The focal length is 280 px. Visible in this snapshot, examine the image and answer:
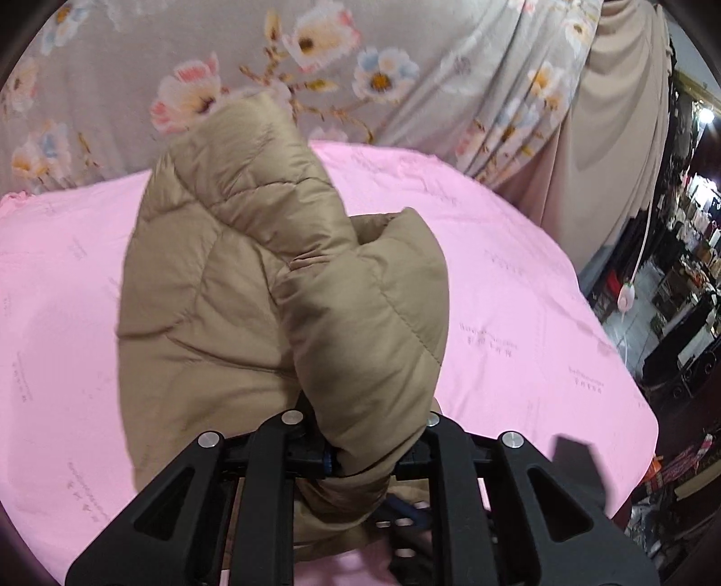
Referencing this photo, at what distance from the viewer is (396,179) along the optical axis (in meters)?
0.675

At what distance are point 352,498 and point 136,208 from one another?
1.977 feet

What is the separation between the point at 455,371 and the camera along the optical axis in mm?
309

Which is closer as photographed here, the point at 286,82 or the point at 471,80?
the point at 286,82

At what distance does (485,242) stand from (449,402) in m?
0.393

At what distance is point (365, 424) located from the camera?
0.216 ft

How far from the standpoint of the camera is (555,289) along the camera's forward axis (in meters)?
0.490

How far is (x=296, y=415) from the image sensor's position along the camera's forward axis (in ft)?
0.264

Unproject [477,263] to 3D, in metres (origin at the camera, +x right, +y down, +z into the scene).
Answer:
(0.218, -0.053, 0.486)

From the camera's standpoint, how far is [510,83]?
1.703 ft

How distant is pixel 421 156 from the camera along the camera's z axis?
0.698 meters

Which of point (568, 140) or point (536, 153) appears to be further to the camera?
point (536, 153)

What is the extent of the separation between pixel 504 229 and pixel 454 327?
1.311ft

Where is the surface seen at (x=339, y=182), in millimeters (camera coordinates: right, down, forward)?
(-48, -249, 595)

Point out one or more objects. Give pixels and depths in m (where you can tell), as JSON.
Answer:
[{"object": "tan quilted puffer jacket", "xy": [253, 289]}, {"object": "beige curtain", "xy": [609, 135]}, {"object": "pink bed cover", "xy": [518, 293], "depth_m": 0.448}, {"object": "grey floral curtain", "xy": [406, 68], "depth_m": 0.503}]

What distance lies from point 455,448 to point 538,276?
57.5 cm

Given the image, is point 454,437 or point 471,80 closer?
point 454,437

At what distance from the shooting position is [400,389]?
0.070 metres
